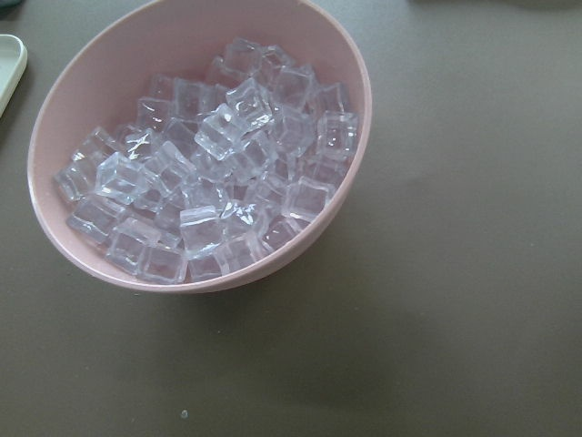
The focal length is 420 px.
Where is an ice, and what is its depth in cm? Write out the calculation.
Position in the image: (95, 216)
Edge pixels: (76, 205), (113, 226)
Apparent span = sqrt((113 - 76)^2 + (226 - 205)^2) = 43 px
Actual span ≈ 2.6 cm
Distance from the camera = focal length * actual span / apparent span = 420 * 2.6 / 43 = 25.4 cm
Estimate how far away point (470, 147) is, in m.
0.29
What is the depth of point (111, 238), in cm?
24.4
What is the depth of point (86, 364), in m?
0.31
